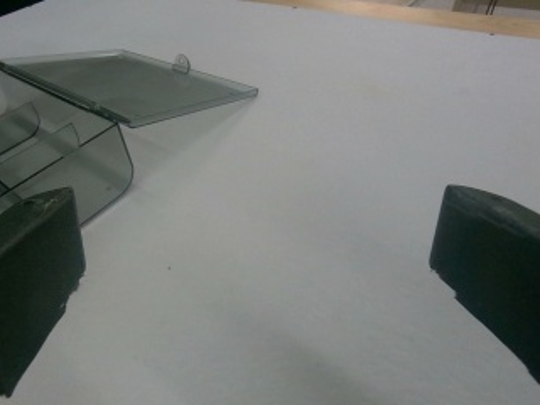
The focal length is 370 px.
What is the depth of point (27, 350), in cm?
6.7
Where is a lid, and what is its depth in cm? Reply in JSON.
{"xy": [140, 90], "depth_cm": 31.9}
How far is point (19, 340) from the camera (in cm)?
6.4
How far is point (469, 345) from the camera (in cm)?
14.1
